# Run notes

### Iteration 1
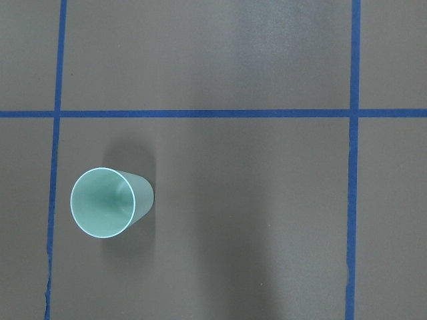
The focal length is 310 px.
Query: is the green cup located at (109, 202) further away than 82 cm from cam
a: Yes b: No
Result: b
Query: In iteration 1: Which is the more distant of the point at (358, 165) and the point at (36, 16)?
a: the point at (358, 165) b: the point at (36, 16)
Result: b

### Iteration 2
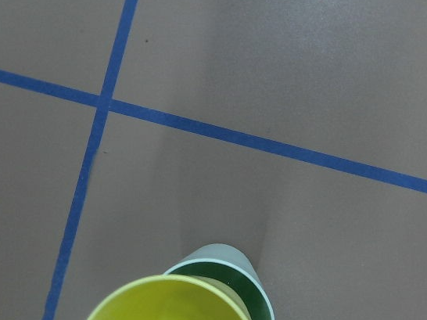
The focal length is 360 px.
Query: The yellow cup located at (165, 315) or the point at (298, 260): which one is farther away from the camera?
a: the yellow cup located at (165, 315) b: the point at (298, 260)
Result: b
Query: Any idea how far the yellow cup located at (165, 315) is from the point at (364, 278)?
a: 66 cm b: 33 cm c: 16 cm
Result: c
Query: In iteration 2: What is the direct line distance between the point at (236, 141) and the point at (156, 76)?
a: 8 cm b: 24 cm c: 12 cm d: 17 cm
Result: a
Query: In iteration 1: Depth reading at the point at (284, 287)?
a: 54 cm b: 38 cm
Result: b
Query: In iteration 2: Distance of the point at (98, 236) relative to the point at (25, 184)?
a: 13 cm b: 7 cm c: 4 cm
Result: b
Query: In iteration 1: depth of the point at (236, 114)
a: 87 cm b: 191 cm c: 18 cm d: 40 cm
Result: d
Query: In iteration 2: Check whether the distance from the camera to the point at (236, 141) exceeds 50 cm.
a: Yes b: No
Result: b
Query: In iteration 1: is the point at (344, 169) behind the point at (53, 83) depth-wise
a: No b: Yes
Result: a
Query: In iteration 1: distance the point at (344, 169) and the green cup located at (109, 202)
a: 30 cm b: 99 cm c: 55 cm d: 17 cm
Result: a
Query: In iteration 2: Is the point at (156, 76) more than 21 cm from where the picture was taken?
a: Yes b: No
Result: a
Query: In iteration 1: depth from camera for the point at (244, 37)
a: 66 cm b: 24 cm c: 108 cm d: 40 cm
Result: d
